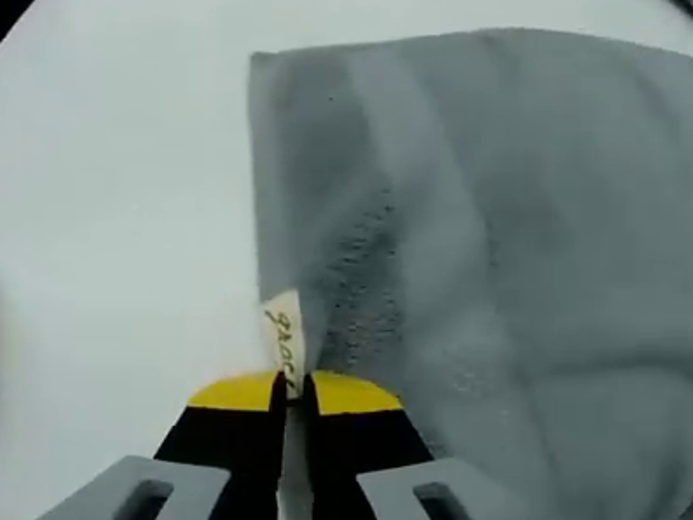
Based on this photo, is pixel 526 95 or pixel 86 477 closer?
pixel 86 477

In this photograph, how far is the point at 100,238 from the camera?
0.476ft

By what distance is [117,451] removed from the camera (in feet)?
0.359

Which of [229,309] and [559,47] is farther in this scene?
[559,47]

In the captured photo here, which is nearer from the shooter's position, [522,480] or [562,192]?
[522,480]

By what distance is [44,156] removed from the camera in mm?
165

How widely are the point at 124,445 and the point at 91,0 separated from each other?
0.429m

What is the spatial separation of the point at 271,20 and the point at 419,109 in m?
0.132

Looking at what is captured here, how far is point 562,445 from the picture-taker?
4.41 inches

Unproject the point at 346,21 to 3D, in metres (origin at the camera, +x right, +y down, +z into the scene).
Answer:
(0.006, -0.162, 0.217)

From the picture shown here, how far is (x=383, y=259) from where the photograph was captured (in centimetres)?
14.5

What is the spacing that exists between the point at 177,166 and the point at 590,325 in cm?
20.3

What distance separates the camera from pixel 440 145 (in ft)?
0.563

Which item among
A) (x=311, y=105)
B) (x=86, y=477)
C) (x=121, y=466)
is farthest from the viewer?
(x=311, y=105)

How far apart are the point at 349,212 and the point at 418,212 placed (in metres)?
0.029

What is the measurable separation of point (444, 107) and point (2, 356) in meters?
0.264

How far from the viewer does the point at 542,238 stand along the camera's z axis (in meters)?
0.150

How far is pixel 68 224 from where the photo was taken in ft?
0.483

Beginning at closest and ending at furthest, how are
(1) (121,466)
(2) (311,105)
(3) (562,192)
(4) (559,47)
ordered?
(1) (121,466) → (3) (562,192) → (2) (311,105) → (4) (559,47)

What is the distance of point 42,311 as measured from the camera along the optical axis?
0.420 feet

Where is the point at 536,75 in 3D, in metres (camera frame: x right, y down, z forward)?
(0.134, -0.116, 0.203)

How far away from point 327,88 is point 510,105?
0.108 metres

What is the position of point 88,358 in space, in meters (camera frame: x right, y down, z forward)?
(-0.104, 0.045, 0.123)
